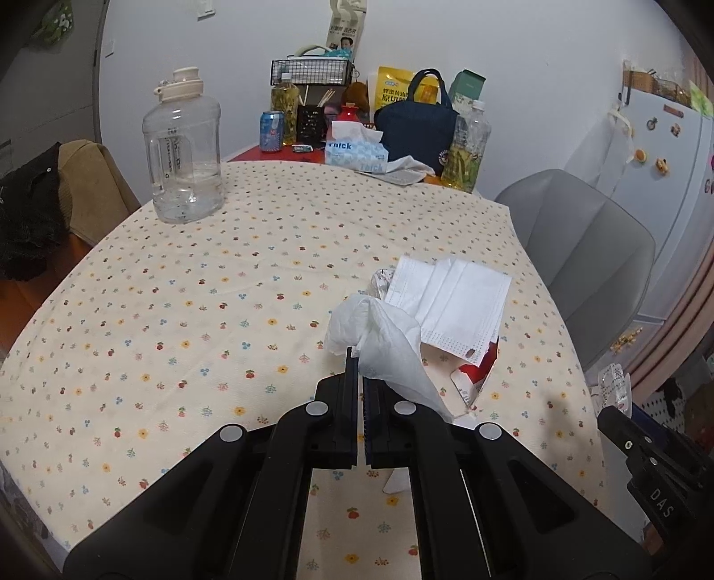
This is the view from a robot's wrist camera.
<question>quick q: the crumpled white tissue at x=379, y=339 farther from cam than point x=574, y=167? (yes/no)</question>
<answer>No</answer>
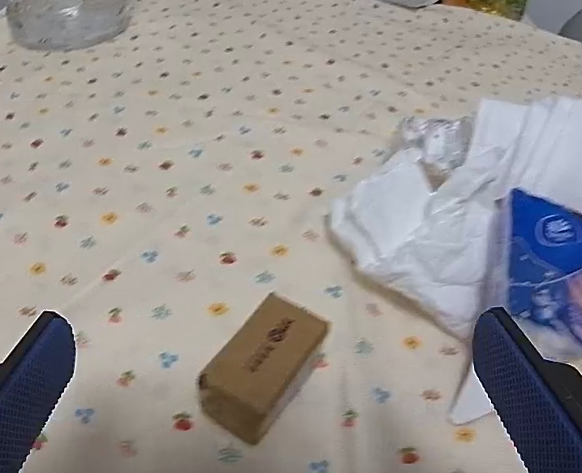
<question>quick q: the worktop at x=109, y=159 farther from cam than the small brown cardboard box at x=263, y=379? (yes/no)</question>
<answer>Yes</answer>
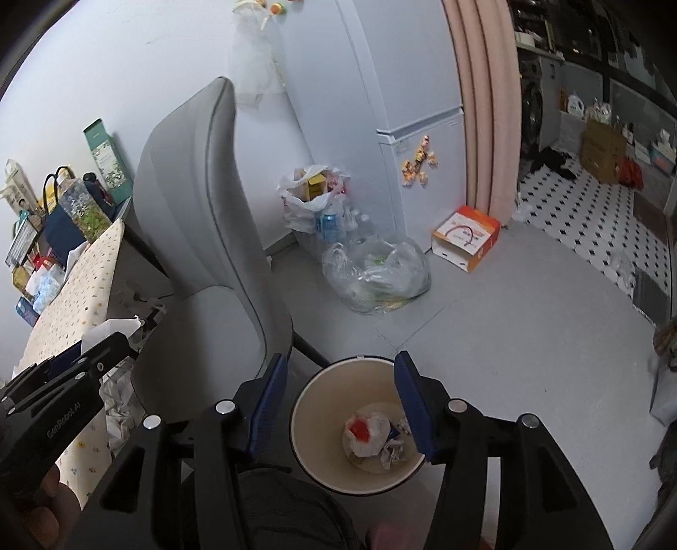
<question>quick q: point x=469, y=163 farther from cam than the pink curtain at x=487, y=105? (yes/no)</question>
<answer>Yes</answer>
